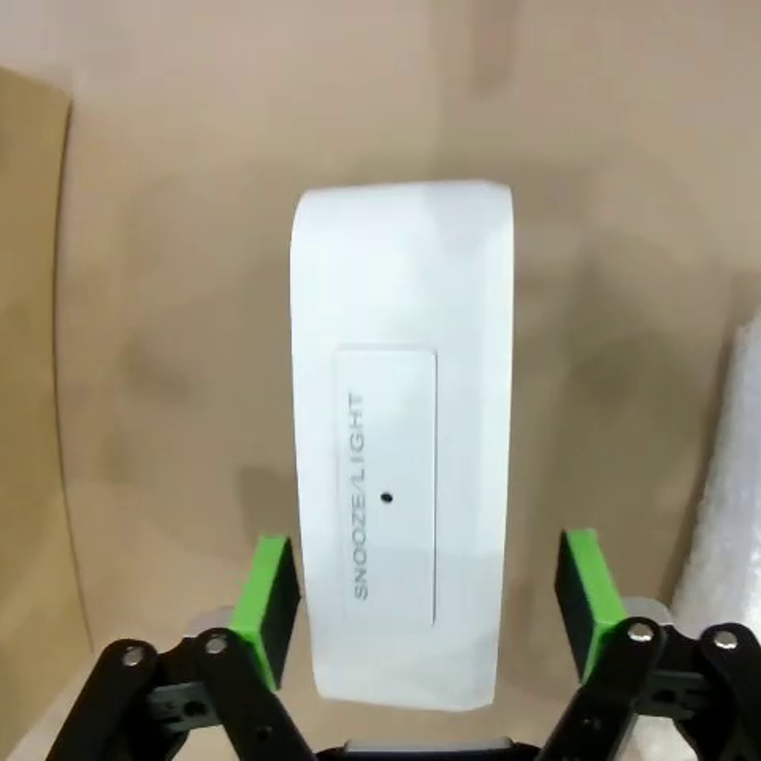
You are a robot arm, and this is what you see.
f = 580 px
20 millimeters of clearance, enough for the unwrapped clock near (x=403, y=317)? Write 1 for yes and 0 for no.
0
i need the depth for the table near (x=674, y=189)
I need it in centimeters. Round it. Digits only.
18
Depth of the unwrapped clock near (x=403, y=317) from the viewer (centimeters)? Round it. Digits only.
12
